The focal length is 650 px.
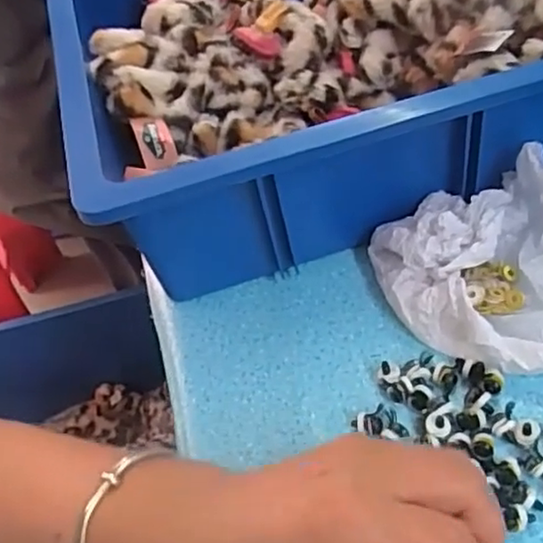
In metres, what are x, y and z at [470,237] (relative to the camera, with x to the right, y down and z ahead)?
(0.119, -0.021, 0.378)

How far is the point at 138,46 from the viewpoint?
45.4 centimetres

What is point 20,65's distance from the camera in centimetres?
84.6

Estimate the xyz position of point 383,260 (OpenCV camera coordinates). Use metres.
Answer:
(0.072, -0.007, 0.412)

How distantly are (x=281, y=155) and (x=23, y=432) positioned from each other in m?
0.187

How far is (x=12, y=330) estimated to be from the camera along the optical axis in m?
1.068

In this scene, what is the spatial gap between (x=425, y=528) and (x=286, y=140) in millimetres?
208

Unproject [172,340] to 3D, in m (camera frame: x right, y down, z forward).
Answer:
(-0.061, 0.044, 0.426)

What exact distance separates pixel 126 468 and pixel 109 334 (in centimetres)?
80.1

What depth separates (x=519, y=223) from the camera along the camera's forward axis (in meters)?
0.418

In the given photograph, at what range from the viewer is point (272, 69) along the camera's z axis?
49.5 cm

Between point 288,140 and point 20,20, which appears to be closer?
point 288,140

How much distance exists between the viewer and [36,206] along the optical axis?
0.975 metres

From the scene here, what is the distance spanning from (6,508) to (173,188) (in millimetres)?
166

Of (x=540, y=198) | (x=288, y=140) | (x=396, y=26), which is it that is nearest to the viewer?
(x=288, y=140)

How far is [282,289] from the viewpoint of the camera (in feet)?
1.436

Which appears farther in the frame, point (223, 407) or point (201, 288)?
point (201, 288)

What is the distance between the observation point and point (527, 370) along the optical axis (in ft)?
1.164

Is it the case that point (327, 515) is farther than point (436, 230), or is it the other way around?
point (436, 230)

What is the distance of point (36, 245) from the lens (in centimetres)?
149.0

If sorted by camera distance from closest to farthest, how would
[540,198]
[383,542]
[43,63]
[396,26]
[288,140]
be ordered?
1. [383,542]
2. [288,140]
3. [540,198]
4. [396,26]
5. [43,63]

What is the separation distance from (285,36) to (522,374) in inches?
11.87

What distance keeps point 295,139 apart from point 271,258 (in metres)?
0.105
